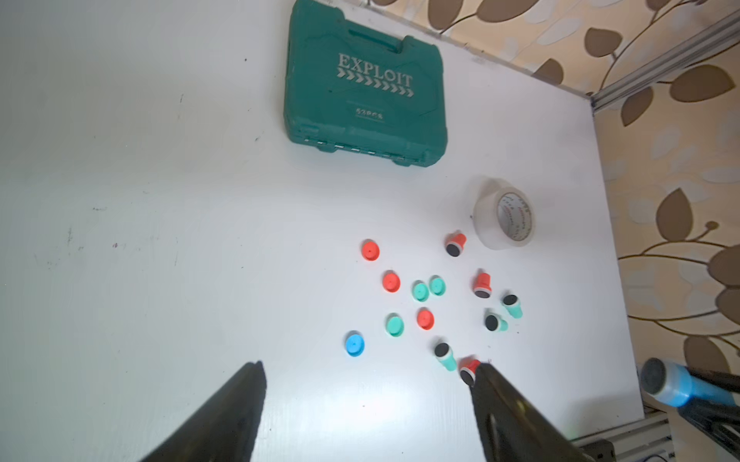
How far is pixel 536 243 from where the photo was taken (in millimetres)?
510

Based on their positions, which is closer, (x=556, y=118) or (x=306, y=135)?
(x=306, y=135)

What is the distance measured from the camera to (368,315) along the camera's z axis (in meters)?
0.365

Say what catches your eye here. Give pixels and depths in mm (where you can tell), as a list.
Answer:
- tape roll (505, 218)
- blue cap (354, 343): 351 mm

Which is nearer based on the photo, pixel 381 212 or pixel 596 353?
pixel 381 212

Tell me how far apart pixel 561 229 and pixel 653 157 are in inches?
12.87

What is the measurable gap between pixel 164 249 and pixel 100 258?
57 millimetres

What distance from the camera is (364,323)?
0.361 meters

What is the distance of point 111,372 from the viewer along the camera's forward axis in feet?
0.857

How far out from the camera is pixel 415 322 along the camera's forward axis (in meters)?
0.389

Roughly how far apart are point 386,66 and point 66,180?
1.347 feet

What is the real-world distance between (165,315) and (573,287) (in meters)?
0.687

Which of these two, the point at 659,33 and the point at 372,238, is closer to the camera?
the point at 372,238

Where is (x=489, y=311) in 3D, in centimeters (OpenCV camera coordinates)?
(20.5, 12.9, 44.0)

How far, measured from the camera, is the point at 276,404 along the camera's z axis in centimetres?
30.7

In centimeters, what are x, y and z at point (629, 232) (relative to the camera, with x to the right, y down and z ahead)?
(65.4, 0.5, 64.7)

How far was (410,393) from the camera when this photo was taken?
0.367 m

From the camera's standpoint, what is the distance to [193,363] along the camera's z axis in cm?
28.6
